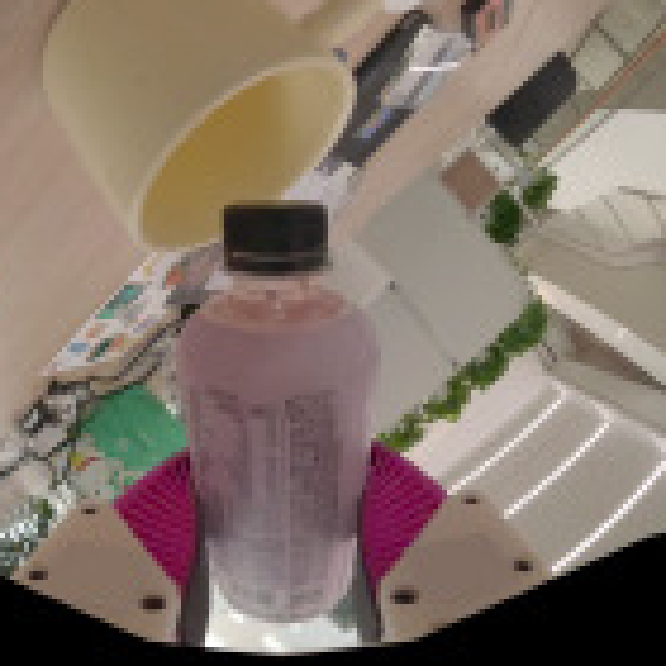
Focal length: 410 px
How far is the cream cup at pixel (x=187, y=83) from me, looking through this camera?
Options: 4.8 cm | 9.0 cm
9.0 cm
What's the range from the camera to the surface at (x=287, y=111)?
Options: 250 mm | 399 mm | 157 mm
157 mm
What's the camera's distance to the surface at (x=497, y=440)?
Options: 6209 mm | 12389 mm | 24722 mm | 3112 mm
6209 mm
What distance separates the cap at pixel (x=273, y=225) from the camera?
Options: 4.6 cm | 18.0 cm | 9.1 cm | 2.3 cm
9.1 cm
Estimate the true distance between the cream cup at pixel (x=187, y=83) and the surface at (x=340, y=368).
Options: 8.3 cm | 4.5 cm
8.3 cm
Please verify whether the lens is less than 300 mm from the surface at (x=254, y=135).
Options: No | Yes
Yes
